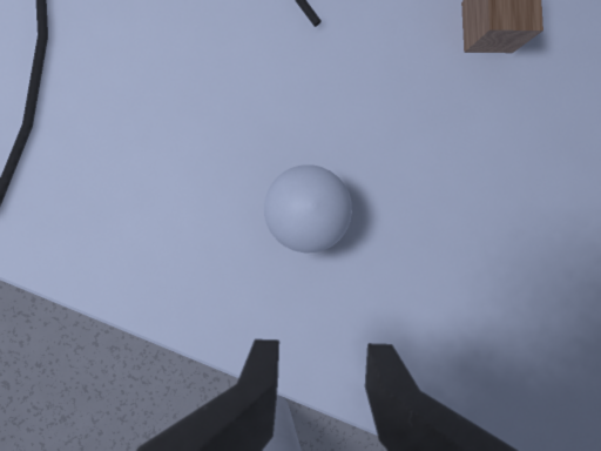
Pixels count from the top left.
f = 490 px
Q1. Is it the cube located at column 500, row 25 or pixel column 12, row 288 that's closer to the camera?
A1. Pretty sure it's the cube located at column 500, row 25.

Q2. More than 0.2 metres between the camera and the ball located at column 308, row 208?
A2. yes

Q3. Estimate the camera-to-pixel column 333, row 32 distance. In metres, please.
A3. About 0.289 metres.

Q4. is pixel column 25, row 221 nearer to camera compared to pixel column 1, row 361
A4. yes

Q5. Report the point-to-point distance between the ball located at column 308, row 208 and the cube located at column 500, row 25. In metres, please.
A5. Best guess: 0.151 metres.

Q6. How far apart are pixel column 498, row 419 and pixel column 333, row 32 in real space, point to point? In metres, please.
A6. Somewhere around 0.250 metres.

